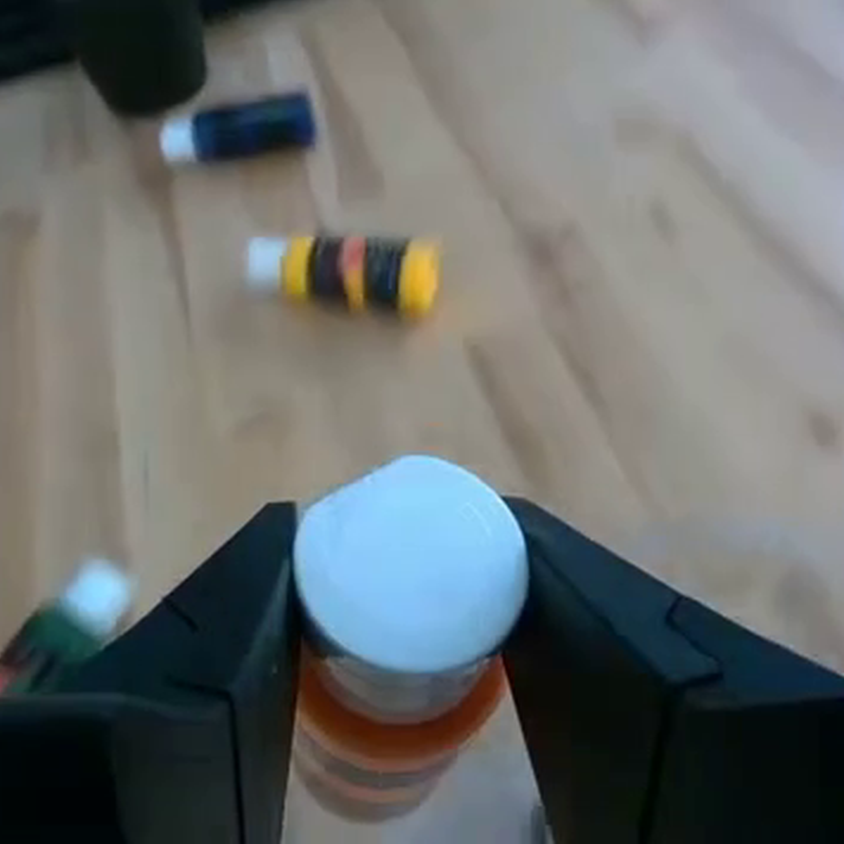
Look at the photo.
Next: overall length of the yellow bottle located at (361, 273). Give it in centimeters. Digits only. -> 10.2
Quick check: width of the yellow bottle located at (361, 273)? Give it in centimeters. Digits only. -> 3.4
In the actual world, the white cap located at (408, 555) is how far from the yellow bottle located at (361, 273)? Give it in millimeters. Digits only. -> 313
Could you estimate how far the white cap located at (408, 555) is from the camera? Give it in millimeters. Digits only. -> 91
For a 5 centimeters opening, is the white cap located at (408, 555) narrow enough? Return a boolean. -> True
